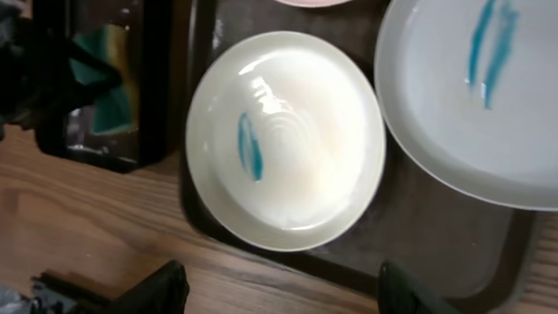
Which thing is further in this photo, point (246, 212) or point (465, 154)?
point (246, 212)

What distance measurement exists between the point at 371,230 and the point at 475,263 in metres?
0.08

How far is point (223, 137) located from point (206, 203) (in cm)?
6.7

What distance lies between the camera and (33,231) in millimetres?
489

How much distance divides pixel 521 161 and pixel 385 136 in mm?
90

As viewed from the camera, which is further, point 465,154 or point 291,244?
point 291,244

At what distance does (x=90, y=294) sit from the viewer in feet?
1.42

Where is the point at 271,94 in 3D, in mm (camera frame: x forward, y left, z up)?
(281, 7, 56)

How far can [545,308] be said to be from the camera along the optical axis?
21.2 centimetres

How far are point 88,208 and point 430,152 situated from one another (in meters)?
0.42

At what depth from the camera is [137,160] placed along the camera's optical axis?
31.4 cm

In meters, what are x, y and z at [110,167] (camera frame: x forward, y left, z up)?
(0.362, 0.195, -0.012)

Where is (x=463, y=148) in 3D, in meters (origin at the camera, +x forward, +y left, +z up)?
(0.222, -0.132, 0.006)

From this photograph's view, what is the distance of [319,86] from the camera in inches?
10.23

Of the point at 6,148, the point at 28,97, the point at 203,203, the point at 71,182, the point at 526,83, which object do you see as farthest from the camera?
the point at 6,148

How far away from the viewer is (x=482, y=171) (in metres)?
0.22

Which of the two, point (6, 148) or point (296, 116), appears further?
point (6, 148)

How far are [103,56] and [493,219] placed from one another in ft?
1.30

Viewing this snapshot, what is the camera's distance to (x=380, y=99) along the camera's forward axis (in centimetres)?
22.9

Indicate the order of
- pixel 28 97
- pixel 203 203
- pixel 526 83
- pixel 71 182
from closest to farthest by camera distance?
pixel 526 83
pixel 28 97
pixel 203 203
pixel 71 182

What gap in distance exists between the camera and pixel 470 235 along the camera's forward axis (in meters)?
0.23

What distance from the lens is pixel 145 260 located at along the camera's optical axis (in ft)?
1.26

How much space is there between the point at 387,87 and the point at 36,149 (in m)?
0.50
